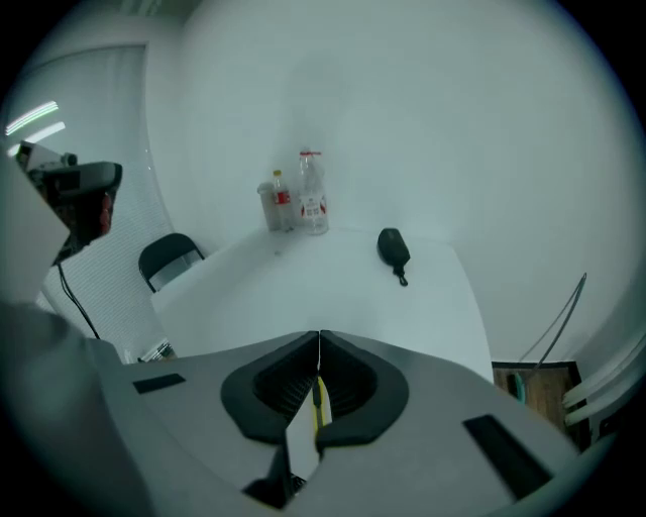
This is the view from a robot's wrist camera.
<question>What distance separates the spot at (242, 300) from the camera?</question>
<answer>32.5 cm</answer>
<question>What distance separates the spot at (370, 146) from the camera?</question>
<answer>41.1 cm</answer>
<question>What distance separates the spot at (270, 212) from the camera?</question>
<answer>64.1 cm</answer>
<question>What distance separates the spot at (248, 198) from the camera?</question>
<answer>69.2 cm</answer>
